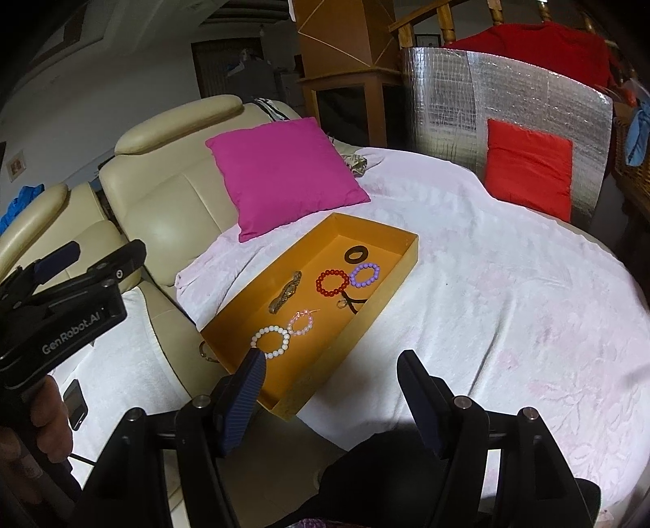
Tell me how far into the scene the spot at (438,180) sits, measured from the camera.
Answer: About 695mm.
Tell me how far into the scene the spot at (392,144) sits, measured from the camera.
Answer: About 1025mm.
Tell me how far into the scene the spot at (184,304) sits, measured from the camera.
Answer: About 564mm.
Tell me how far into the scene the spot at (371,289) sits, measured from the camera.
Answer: About 427mm.
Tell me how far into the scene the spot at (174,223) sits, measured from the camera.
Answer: About 594mm.
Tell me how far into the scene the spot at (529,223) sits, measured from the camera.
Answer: About 536mm.
